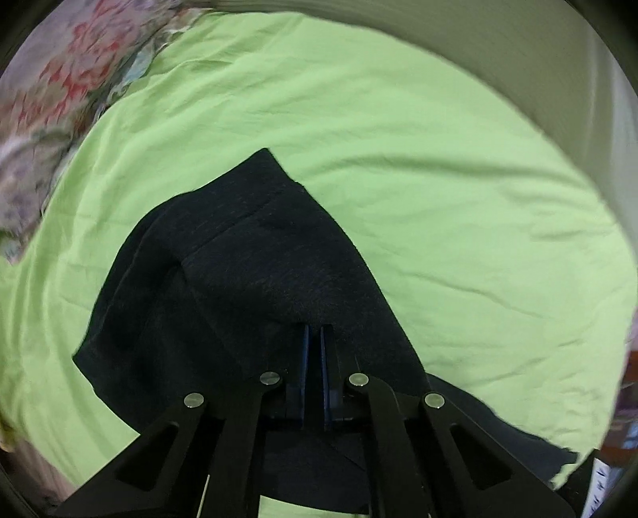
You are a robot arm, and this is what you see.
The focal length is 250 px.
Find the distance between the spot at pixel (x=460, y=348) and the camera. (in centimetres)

Around 21.3 cm.

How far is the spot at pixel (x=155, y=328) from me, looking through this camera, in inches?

The depth is 7.1 in.

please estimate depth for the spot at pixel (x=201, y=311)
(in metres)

Its depth is about 0.179 m.

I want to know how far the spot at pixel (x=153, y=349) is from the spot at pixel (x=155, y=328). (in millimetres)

The distance is about 20 mm.

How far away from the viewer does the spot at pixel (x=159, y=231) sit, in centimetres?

I'd estimate 17.2 cm.

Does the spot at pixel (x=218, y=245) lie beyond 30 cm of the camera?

no

